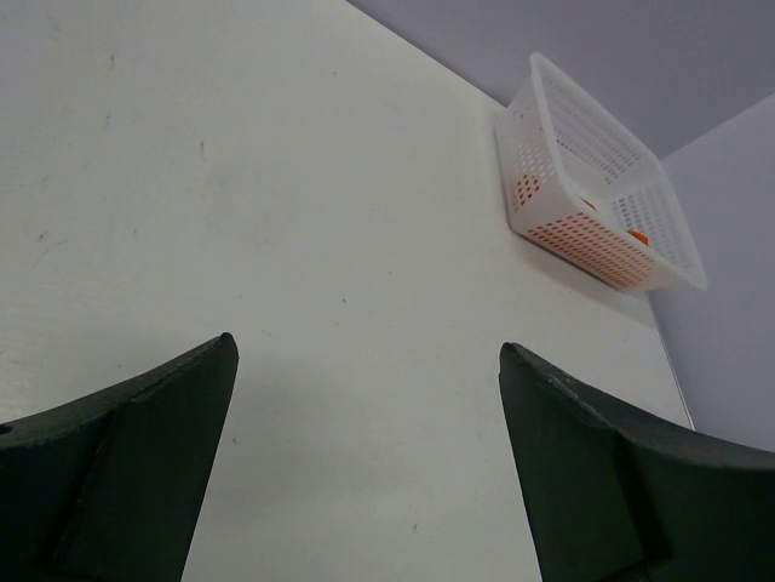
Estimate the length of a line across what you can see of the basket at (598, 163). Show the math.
Actual span ≈ 34.6 cm
Opposite edges: (499, 117), (686, 282)
Span in the image = √((686 - 499)² + (282 - 117)²) = 249 px
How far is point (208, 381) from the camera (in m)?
0.126
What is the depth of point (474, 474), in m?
0.397
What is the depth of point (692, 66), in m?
0.709
